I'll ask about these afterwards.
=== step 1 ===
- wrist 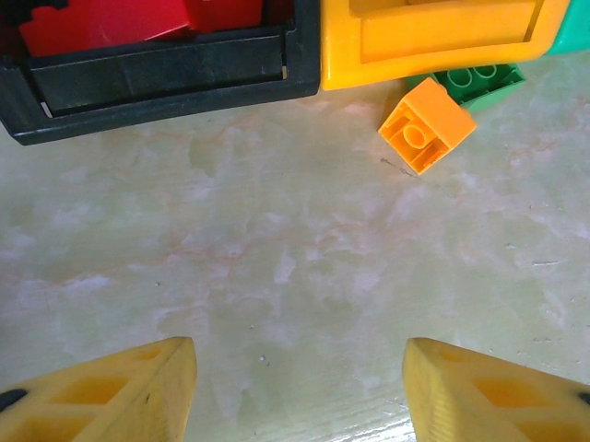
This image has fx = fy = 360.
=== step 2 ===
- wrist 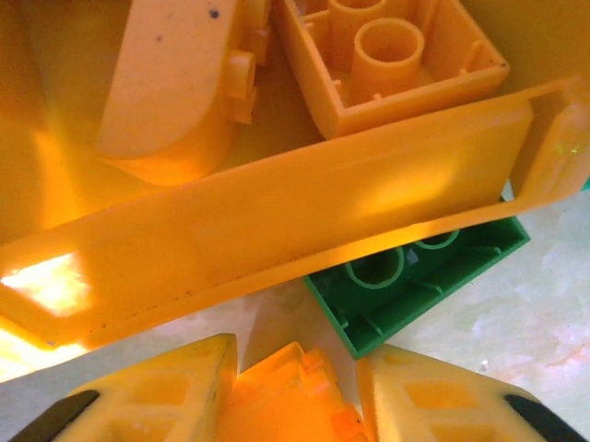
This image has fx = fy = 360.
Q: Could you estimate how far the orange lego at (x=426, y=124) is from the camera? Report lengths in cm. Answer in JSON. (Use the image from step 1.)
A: {"answer_cm": 16.4}
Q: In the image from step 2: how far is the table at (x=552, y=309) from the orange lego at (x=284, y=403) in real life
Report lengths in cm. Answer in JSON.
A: {"answer_cm": 8.3}
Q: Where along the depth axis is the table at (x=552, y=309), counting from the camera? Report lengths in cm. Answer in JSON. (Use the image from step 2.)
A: {"answer_cm": 10.4}
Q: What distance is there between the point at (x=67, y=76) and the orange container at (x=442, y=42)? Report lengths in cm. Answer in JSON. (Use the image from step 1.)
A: {"answer_cm": 15.2}
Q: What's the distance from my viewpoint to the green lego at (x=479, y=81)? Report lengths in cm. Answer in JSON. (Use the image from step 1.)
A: {"answer_cm": 18.0}
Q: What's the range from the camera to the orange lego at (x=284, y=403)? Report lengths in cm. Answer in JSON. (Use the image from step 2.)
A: {"answer_cm": 7.2}
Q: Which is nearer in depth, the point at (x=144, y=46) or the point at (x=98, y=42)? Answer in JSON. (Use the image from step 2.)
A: {"answer": "point at (x=144, y=46)"}
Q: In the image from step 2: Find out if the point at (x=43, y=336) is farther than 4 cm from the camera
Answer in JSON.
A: {"answer": true}
